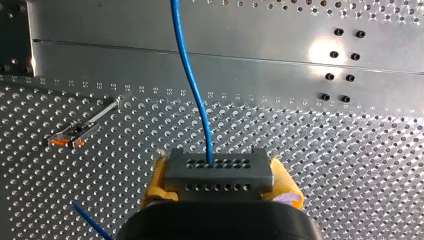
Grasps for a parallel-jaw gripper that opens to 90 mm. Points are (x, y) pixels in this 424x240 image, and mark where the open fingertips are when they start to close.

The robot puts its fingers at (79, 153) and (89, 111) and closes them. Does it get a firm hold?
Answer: Yes

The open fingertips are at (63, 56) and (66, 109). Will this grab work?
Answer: No

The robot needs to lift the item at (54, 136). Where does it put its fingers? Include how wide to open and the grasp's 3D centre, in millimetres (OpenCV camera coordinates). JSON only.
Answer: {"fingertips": [[76, 106], [78, 157]], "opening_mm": 57, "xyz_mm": [-144, 4, 320]}

